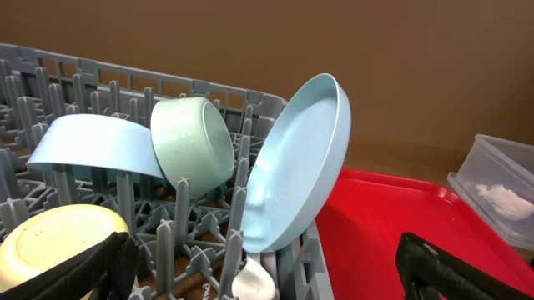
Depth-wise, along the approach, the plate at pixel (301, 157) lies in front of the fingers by 0.191 m.
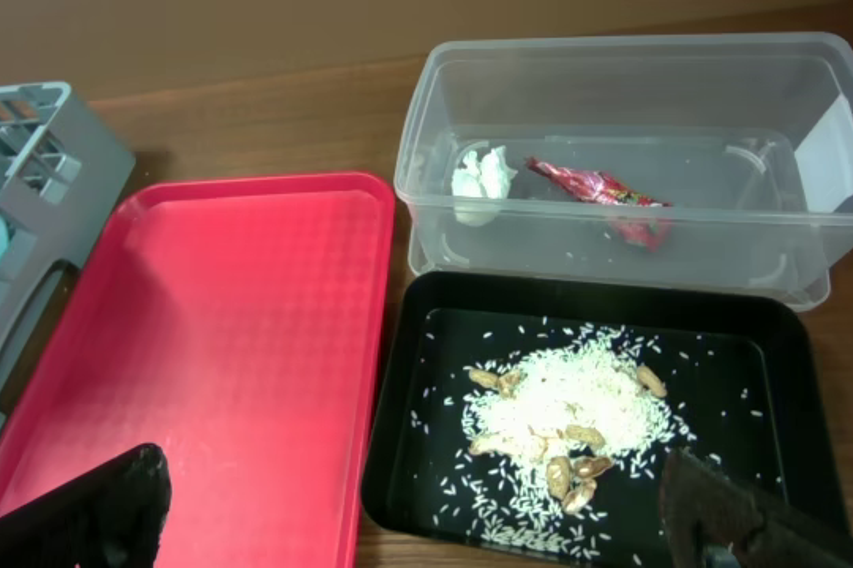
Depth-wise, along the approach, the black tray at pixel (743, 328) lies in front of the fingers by 0.243 m.
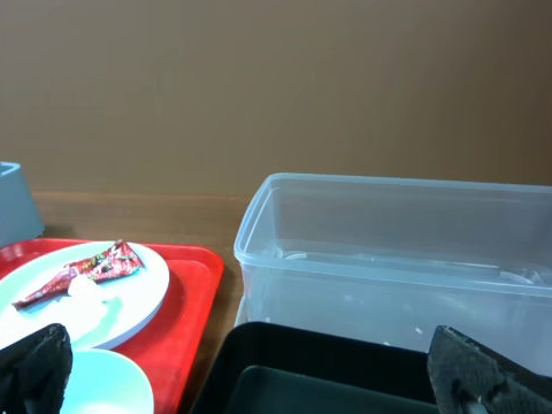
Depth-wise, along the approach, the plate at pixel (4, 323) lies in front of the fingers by 0.205 m.
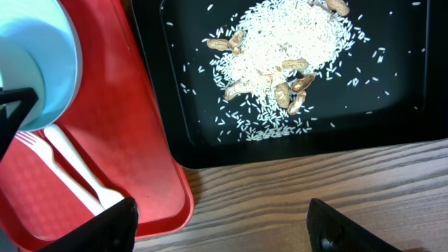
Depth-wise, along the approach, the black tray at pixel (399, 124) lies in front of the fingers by 0.140 m.
